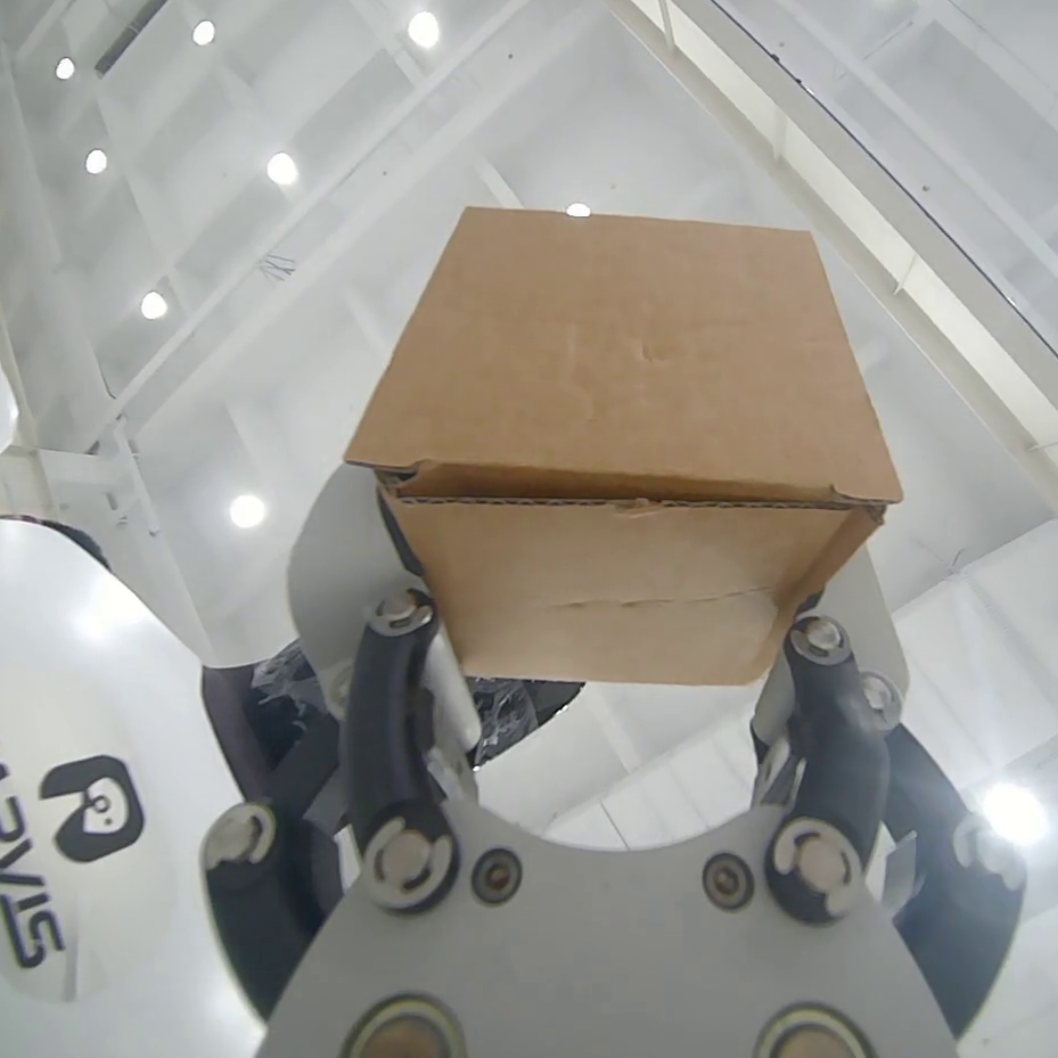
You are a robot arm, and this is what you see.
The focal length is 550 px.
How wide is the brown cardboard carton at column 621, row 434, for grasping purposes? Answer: That'd be about 3.2 inches.
